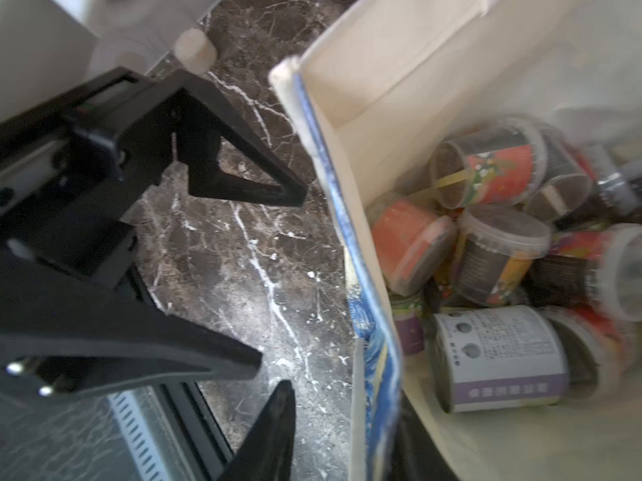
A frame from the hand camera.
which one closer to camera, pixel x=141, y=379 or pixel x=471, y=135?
Should be pixel x=141, y=379.
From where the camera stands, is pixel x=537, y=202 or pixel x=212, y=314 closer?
Going with pixel x=537, y=202.
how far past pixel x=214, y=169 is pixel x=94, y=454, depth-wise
9.5 in.
